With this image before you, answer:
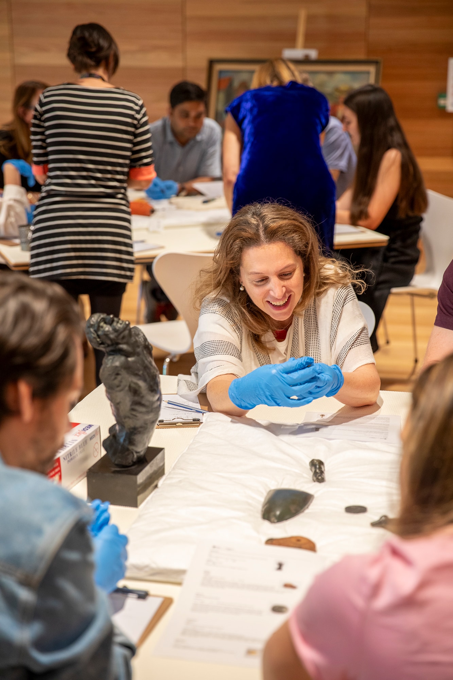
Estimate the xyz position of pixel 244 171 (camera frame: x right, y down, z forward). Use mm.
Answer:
(68, -652, 2609)

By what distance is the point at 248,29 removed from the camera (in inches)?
228

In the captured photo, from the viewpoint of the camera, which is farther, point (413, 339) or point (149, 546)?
point (413, 339)

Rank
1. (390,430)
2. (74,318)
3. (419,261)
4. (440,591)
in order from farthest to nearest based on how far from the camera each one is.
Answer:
(419,261)
(390,430)
(74,318)
(440,591)

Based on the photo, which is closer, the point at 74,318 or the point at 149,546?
the point at 74,318

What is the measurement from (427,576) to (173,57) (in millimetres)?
5979

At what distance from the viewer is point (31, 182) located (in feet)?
11.5

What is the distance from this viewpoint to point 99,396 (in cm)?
172

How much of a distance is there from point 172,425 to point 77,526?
90cm

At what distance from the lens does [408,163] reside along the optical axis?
3.09 m

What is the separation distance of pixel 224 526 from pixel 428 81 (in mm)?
5593

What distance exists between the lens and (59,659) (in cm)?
63

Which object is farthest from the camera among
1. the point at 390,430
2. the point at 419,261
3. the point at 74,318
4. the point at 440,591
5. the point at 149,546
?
the point at 419,261

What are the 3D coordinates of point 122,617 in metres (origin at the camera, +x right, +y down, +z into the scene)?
(-0.14, 0.38, 0.94)

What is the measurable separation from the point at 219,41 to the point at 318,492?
5.45 metres

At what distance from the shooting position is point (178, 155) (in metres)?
4.26

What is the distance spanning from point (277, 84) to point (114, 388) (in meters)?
1.90

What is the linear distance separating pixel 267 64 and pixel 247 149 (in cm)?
38

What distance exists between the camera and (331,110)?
18.6ft

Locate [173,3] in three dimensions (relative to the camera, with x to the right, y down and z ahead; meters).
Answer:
(-0.46, -2.90, 5.81)

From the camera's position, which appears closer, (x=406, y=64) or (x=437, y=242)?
(x=437, y=242)

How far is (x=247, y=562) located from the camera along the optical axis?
996 mm

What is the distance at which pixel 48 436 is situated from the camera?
76 centimetres
